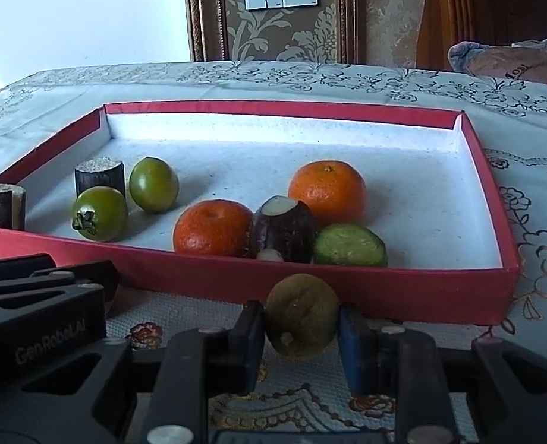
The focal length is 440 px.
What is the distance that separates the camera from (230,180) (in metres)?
0.31

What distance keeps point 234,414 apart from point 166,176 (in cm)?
16.1

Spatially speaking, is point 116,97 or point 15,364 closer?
point 15,364

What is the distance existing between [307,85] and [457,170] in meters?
0.25

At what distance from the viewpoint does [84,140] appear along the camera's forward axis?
0.35 metres

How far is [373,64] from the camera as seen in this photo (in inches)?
44.05

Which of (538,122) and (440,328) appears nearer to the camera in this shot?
(440,328)

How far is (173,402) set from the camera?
6.7 centimetres

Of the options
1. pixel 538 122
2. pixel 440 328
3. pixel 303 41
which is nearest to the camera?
pixel 440 328

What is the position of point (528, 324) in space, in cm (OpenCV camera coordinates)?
(11.5, 4.9, 17.5)

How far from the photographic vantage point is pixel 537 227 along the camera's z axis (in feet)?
0.78

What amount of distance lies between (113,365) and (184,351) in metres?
0.01

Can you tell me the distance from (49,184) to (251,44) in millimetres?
722

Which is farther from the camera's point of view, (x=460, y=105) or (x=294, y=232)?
(x=460, y=105)

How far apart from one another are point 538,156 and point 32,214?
1.298 feet

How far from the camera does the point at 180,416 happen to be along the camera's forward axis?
64 mm

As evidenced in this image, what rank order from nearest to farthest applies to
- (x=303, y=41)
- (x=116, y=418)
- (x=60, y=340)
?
(x=116, y=418)
(x=60, y=340)
(x=303, y=41)

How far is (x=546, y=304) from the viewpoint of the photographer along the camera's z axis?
0.18 meters

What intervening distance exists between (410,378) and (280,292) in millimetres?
68

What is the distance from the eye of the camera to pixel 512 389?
0.210 feet

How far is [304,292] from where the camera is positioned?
13.7 centimetres

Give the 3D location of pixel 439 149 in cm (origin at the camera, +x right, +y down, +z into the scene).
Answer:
(12.6, -5.5, 31.7)

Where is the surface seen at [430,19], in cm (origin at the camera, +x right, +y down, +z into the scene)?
(41.4, -54.2, 104.2)
